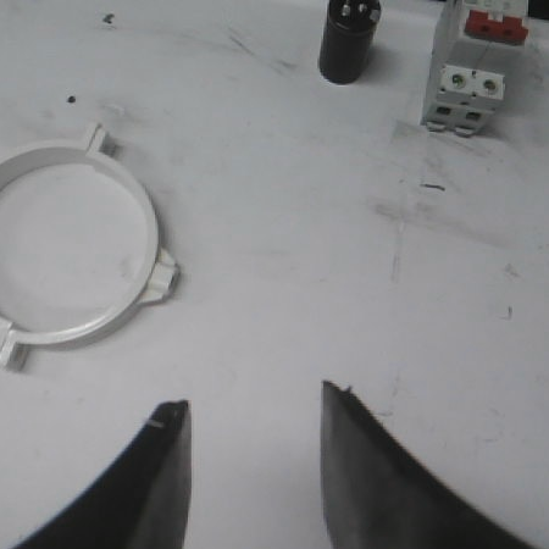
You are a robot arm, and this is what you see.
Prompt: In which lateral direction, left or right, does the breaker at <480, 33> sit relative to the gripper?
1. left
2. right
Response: 2

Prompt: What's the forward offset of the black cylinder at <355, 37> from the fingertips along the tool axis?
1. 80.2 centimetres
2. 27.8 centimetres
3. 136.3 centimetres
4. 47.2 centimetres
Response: 2

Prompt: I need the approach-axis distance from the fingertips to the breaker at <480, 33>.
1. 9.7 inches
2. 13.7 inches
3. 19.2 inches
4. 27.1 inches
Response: 1

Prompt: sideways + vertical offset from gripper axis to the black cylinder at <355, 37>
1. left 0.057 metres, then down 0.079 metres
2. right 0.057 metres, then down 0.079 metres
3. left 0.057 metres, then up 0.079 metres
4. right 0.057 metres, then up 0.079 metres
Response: 4

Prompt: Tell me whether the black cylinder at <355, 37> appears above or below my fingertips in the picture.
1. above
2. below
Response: 1

